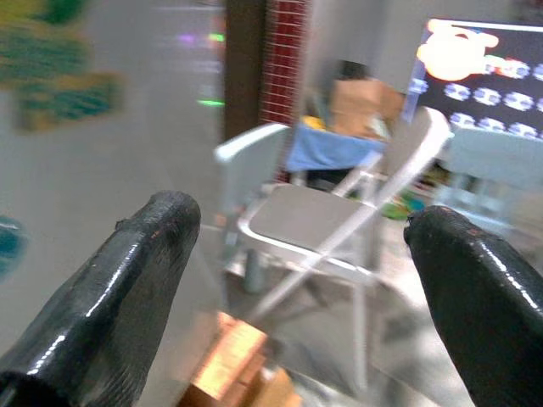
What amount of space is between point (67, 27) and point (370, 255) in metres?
0.746

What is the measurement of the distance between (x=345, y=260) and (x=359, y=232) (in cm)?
9.0

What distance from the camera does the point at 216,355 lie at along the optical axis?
77.6 centimetres

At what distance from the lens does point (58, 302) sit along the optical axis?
6.0 centimetres

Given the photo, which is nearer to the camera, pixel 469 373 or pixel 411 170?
pixel 469 373

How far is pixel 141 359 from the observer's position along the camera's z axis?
6.9 cm

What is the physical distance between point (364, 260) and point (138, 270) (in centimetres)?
80.0

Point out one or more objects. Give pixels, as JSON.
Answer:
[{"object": "folding chair", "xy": [315, 212]}]

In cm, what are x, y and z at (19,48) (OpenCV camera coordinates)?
(-18.7, -11.2, 25.2)

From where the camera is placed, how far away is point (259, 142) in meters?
0.857

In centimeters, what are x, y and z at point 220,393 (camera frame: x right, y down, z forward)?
(-10.9, 40.6, 71.2)

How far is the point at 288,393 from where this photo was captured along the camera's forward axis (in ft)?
2.860

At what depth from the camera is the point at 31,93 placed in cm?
26.8

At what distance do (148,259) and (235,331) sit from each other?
829 millimetres

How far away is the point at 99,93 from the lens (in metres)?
0.328

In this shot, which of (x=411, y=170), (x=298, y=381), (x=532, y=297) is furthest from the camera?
(x=298, y=381)

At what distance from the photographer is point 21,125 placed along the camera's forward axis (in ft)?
0.876

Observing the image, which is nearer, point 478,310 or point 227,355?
point 478,310
